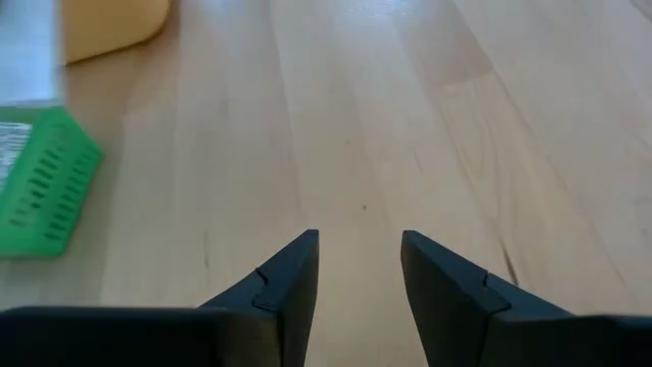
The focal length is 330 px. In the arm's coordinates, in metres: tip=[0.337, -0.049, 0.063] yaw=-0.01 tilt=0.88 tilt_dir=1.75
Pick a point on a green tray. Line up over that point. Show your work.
Green tray: at (44, 189)
Where the gripper would land: (379, 290)
Offset right in the image ≈ -0.210 m
Offset up in the image ≈ 0.066 m
Image right, in the arm's axes = (cos(yaw), sin(yaw)) = (cos(-0.01), sin(-0.01)) = (1.000, -0.010)
Image up, in the arm's axes = (-sin(yaw), cos(yaw)) = (0.010, 1.000)
Move = offset right × image right + offset up × image up = -0.210 × (1.000, -0.010) + 0.066 × (0.010, 1.000) = (-0.209, 0.068) m
New position = tip + move = (0.337, -0.049) + (-0.209, 0.068) = (0.128, 0.019) m
Distance to move = √((-0.209)² + 0.068²) = 0.220 m
Lined up to begin with (within 0.02 m)? 0.220 ≥ 0.02, so no
